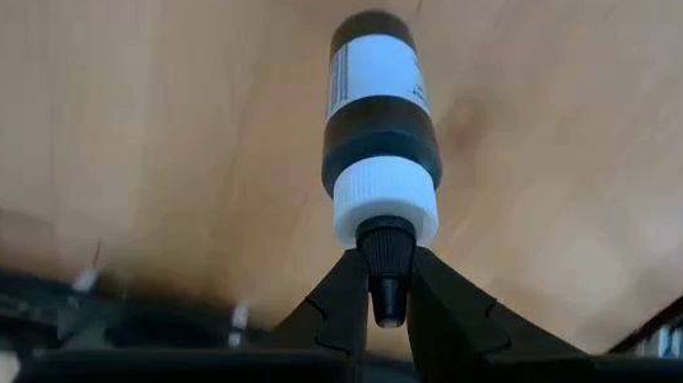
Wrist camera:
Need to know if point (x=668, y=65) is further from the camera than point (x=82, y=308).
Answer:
No.
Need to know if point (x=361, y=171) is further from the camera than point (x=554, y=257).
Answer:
No.
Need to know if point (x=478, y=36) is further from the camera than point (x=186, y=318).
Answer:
No.
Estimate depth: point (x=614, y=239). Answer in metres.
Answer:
Roughly 0.263 m.
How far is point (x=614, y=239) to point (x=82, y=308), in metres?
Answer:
Roughly 0.342 m.
